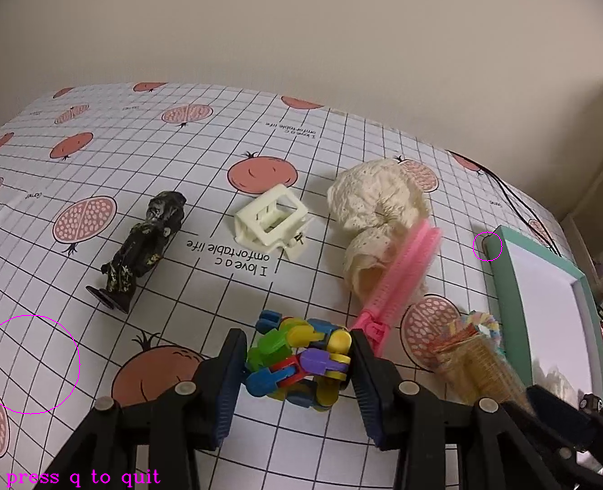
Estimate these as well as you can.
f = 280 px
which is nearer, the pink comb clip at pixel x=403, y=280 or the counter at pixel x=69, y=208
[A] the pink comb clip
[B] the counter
[A]
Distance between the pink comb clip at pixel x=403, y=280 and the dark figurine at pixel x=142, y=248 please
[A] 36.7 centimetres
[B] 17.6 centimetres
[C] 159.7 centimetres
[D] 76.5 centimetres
[B]
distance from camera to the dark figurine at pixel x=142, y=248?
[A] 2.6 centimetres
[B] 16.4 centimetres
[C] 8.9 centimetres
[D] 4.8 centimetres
[B]
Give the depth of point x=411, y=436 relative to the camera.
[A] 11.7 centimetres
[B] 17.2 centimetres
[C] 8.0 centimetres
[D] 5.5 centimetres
[D]
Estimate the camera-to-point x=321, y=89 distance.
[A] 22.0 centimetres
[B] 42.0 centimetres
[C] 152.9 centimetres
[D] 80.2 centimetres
[B]
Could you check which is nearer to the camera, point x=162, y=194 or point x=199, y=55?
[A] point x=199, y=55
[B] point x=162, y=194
[B]
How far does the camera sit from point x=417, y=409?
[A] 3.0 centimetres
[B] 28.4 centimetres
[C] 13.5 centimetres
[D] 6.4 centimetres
[D]
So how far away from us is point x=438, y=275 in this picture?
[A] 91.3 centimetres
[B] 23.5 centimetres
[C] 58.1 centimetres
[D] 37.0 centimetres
[B]
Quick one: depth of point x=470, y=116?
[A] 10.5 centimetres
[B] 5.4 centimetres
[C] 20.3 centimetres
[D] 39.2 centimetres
[D]
